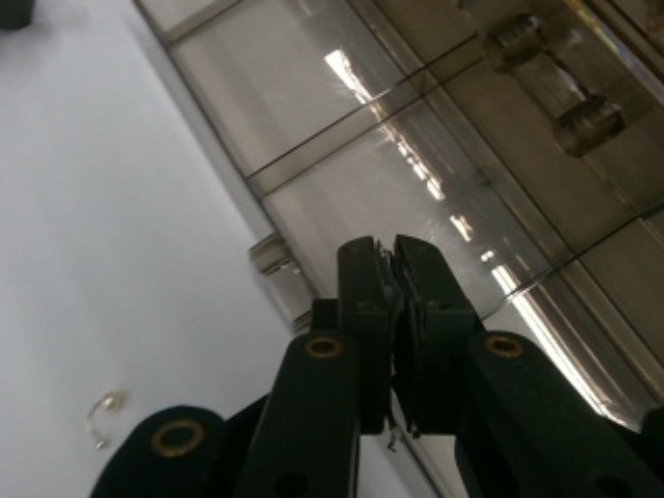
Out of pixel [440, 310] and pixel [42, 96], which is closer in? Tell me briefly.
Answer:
Of pixel [42, 96] and pixel [440, 310], the one nearer the lens is pixel [440, 310].
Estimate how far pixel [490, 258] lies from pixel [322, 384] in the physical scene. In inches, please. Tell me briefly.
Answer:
The Euclidean distance from pixel [322, 384] to pixel [490, 258] measures 3.9 inches.
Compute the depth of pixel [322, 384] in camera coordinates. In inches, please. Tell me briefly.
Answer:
The range from the camera to pixel [322, 384] is 2.4 inches.
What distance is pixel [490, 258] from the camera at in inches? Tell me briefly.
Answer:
The camera is separated from pixel [490, 258] by 5.6 inches.
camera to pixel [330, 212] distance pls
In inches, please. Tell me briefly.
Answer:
In this image, the depth of pixel [330, 212] is roughly 5.9 inches.
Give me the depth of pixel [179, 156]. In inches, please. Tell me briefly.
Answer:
From the lens, pixel [179, 156] is about 6.3 inches away.
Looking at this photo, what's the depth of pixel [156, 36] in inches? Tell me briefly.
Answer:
The z-distance from the camera to pixel [156, 36] is 6.8 inches.
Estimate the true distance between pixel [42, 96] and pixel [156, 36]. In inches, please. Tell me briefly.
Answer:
The Euclidean distance from pixel [42, 96] to pixel [156, 36] measures 1.9 inches.
